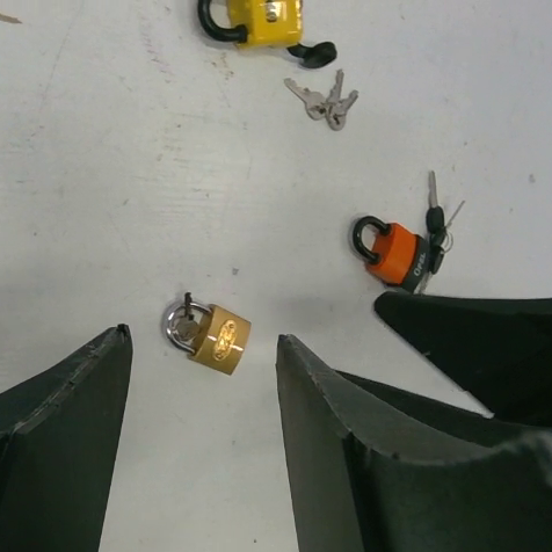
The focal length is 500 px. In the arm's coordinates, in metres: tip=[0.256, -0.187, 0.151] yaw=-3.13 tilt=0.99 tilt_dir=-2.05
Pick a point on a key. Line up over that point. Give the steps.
Key: at (314, 103)
Where the gripper would land: (57, 304)
Gap right in the picture ≈ 0.179 m
Gap up in the picture ≈ 0.132 m
Picture right, in the arm's axes = (cos(yaw), sin(yaw)) = (cos(-3.13), sin(-3.13)) = (-1.000, -0.012)
Picture up, in the arm's axes = (-sin(yaw), cos(yaw)) = (0.012, -1.000)
Move = gap right * picture right + gap up * picture up = 0.179 * (-1.000, -0.012) + 0.132 * (0.012, -1.000) = (-0.177, -0.134) m
Goal = tip + move = (0.256, -0.187) + (-0.177, -0.134) = (0.079, -0.321) m
Distance to move = sqrt((-0.177)^2 + (-0.134)^2) = 0.222 m
Already lined up (within 0.02 m)? 0.222 >= 0.02, so no
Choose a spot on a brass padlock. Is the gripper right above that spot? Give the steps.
Brass padlock: at (212, 341)
Where the gripper would land: (57, 304)
Gap right in the picture ≈ 0.089 m
Gap up in the picture ≈ -0.026 m
Picture right, in the arm's axes = (cos(yaw), sin(yaw)) = (cos(-3.13), sin(-3.13)) = (-1.000, -0.012)
Picture up, in the arm's axes = (-sin(yaw), cos(yaw)) = (0.012, -1.000)
Move = gap right * picture right + gap up * picture up = 0.089 * (-1.000, -0.012) + (-0.026) * (0.012, -1.000) = (-0.089, 0.025) m
Goal = tip + move = (0.256, -0.187) + (-0.089, 0.025) = (0.167, -0.162) m
Distance to move = sqrt((-0.089)^2 + 0.025^2) = 0.092 m
Lined up (within 0.02 m)? 0.092 >= 0.02, so no
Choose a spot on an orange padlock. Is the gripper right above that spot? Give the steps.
Orange padlock: at (397, 258)
Where the gripper would land: (57, 304)
Gap right in the picture ≈ 0.251 m
Gap up in the picture ≈ 0.024 m
Picture right, in the arm's axes = (cos(yaw), sin(yaw)) = (cos(-3.13), sin(-3.13)) = (-1.000, -0.012)
Picture up, in the arm's axes = (-sin(yaw), cos(yaw)) = (0.012, -1.000)
Move = gap right * picture right + gap up * picture up = 0.251 * (-1.000, -0.012) + 0.024 * (0.012, -1.000) = (-0.251, -0.027) m
Goal = tip + move = (0.256, -0.187) + (-0.251, -0.027) = (0.005, -0.214) m
Distance to move = sqrt((-0.251)^2 + (-0.027)^2) = 0.252 m
Lined up (within 0.02 m)? 0.252 >= 0.02, so no
